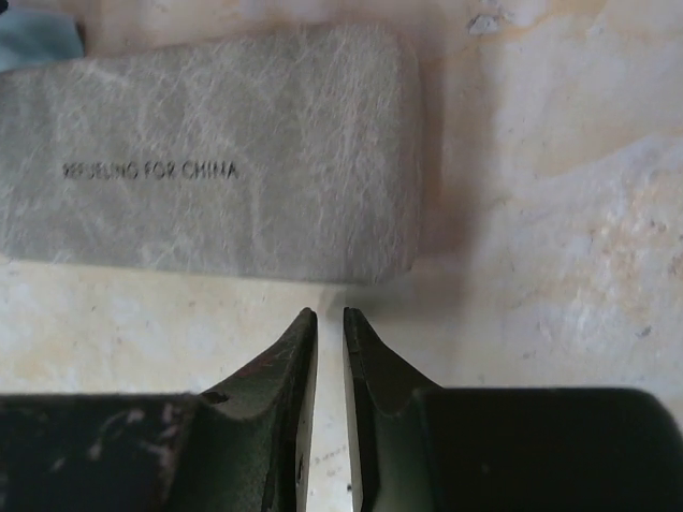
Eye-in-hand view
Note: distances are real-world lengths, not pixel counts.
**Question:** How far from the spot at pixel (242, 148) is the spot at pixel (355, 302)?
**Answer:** 6.8 cm

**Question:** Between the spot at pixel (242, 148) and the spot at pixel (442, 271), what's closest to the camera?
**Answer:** the spot at pixel (242, 148)

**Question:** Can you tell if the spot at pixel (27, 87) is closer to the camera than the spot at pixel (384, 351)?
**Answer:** nope

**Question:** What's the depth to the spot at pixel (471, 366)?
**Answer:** 14.3 cm

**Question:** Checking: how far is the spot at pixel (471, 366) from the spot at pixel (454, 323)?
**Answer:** 1.6 cm

